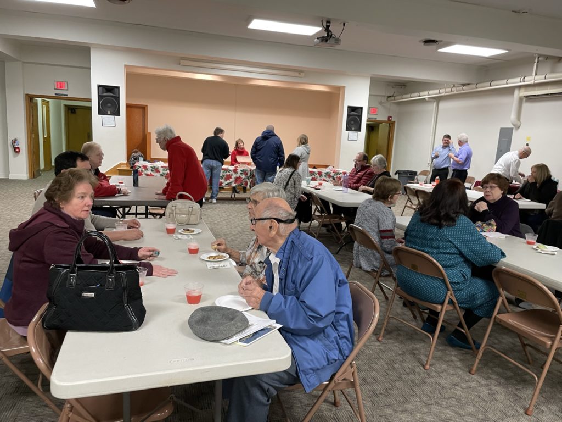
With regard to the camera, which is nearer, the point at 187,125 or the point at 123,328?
the point at 123,328

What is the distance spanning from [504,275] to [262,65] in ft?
29.8

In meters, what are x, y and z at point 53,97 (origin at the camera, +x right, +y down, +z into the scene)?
(-6.12, -3.05, 10.70)

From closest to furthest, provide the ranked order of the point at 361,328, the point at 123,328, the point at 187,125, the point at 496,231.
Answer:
the point at 123,328, the point at 361,328, the point at 496,231, the point at 187,125

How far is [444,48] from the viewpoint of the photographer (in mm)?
8047

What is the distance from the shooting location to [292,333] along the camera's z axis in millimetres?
1659

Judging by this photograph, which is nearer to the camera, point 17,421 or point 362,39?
point 17,421

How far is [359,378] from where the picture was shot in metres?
2.54

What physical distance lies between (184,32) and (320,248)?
26.0ft

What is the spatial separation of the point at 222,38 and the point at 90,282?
8279 mm

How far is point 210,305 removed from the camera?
1688mm

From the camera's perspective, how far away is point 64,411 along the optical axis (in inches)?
56.4

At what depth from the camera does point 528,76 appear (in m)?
8.74

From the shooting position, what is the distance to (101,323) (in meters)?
1.38

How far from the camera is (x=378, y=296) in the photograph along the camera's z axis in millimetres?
3902

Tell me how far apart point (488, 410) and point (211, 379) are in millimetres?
1859

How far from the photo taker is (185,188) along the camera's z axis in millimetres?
4375

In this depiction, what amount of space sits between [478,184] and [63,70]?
10938 mm

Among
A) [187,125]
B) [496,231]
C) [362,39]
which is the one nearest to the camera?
[496,231]

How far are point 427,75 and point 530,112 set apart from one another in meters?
2.54

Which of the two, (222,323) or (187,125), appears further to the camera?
(187,125)

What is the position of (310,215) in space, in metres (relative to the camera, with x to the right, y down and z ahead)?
(0.45, 0.06, 5.98)

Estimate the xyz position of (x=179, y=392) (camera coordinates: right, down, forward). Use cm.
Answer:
(-58, 103, 226)
